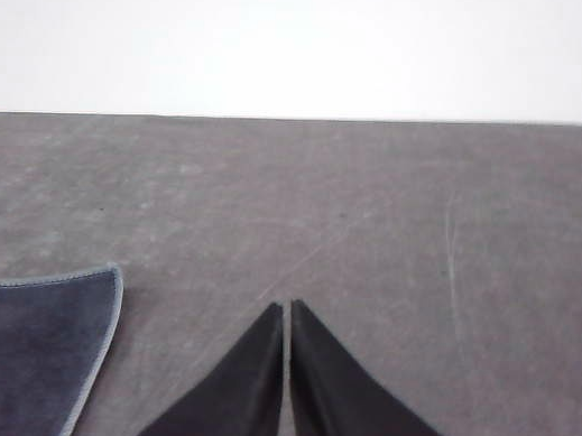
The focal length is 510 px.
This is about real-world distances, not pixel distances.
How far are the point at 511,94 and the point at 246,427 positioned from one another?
720 millimetres

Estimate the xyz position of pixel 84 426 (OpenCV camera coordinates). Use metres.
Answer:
(-0.107, 0.108, 0.269)

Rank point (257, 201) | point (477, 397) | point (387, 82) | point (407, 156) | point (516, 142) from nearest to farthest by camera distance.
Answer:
point (477, 397) < point (257, 201) < point (407, 156) < point (516, 142) < point (387, 82)

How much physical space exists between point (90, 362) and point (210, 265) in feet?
0.390

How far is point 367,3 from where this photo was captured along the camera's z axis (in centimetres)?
64.2

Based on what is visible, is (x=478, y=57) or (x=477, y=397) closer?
(x=477, y=397)

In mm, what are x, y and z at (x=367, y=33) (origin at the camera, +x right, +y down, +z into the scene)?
(100, -243, 660)

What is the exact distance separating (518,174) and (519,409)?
1.126ft

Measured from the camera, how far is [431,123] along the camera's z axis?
714 mm

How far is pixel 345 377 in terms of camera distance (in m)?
0.088

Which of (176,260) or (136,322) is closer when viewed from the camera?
(136,322)

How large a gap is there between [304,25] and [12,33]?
396mm

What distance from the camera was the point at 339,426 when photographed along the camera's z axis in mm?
74

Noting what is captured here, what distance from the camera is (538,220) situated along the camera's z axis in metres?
0.470

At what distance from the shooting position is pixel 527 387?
29.6 cm

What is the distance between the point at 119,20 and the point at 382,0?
34.7 centimetres

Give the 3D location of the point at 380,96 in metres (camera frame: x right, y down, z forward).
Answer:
(0.125, -0.169, 0.702)

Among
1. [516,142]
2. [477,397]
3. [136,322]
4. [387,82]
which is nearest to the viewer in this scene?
[477,397]

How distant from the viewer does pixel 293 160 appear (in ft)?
1.933

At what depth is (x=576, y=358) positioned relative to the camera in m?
0.317

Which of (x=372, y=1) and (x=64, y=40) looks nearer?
(x=372, y=1)

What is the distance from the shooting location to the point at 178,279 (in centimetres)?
38.2

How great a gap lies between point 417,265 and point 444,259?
2.6 cm
